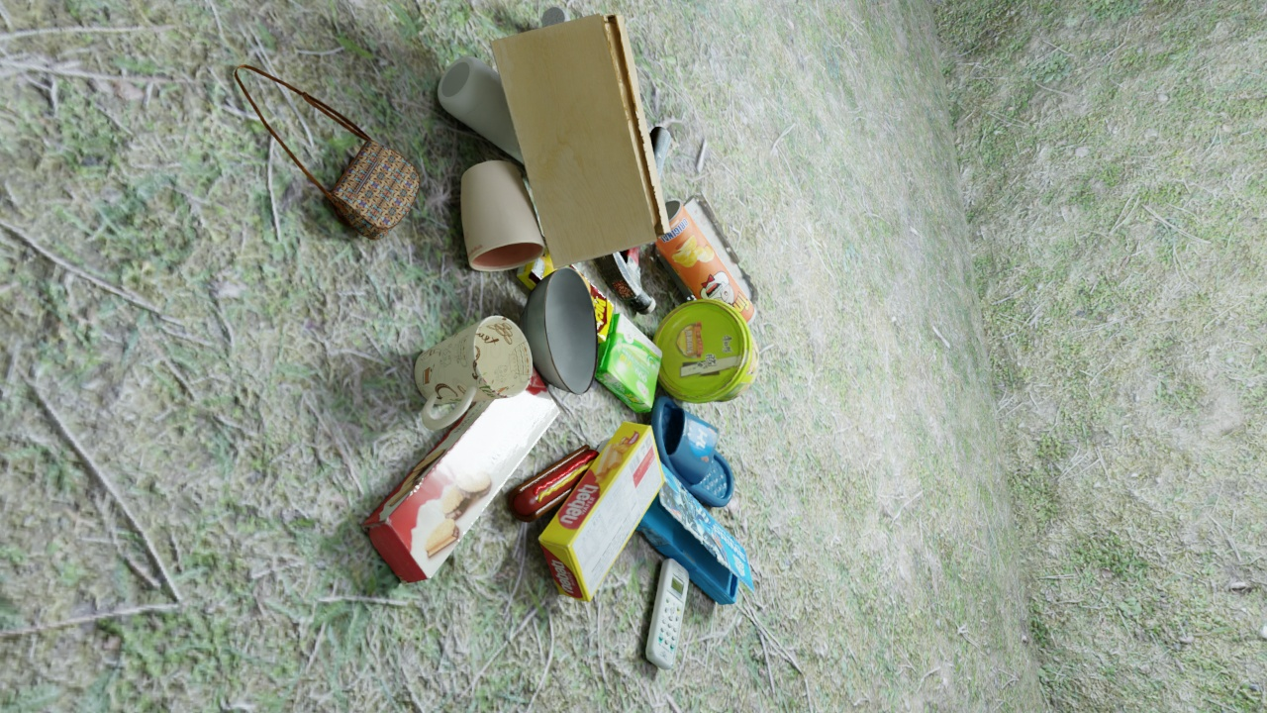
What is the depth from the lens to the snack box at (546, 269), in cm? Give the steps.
Opposite edges: (517, 269), (607, 336)
Physical span parallel to the image plane ≈ 13.8 cm
Span in pixels = sqrt((607 - 517)^2 + (336 - 269)^2) = 112 px
Focal length ≈ 910 px
Depth = focal length * physical span / span in pixels = 910 * 13.8 / 112 = 112.1 cm
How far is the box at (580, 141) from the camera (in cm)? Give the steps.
Opposite edges: (554, 25), (616, 251)
Physical span parallel to the image plane ≈ 26.1 cm
Span in pixels = sqrt((616 - 554)^2 + (251 - 25)^2) = 234 px
Depth = focal length * physical span / span in pixels = 910 * 26.1 / 234 = 101.5 cm
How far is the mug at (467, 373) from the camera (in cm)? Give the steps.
Opposite edges: (419, 391), (528, 342)
Physical span parallel to the image plane ≈ 11.7 cm
Span in pixels = sqrt((528 - 419)^2 + (391 - 342)^2) = 120 px
Depth = focal length * physical span / span in pixels = 910 * 11.7 / 120 = 88.7 cm
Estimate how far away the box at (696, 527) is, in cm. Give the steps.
Opposite edges: (659, 490), (754, 589)
Physical span parallel to the image plane ≈ 18.1 cm
Span in pixels = sqrt((754 - 659)^2 + (589 - 490)^2) = 137 px
Depth = focal length * physical span / span in pixels = 910 * 18.1 / 137 = 120.2 cm
